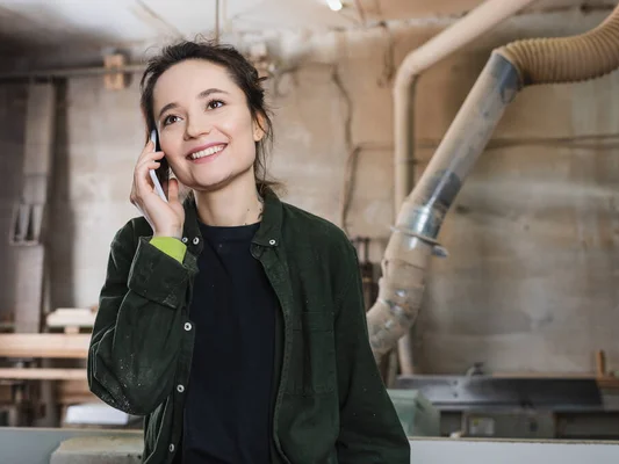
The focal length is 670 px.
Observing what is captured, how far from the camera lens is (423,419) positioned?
1.93 m

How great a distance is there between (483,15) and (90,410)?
176 cm

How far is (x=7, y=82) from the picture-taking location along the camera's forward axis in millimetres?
2368

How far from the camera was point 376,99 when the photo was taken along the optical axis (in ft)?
7.38

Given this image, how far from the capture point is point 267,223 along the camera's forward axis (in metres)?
1.02

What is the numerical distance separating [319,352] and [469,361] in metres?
1.33

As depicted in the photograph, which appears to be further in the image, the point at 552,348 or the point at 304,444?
the point at 552,348

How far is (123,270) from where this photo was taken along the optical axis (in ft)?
3.28

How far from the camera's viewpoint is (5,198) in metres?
2.34

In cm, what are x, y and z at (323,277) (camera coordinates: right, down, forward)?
(2, 7, 103)

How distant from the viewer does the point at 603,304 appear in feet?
7.09

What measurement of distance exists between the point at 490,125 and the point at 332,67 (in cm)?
56

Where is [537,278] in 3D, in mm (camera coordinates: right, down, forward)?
(750, 155, 2195)

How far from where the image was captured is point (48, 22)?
7.60ft

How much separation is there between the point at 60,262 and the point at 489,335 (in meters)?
1.47

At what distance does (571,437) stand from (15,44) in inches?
89.8

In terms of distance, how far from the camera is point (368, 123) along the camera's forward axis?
88.6 inches

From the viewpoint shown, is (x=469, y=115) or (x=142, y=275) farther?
(x=469, y=115)

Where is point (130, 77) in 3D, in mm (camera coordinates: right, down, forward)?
(-619, -536, 2308)

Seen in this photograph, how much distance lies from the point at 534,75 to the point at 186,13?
116cm

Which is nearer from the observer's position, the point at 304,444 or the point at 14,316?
the point at 304,444
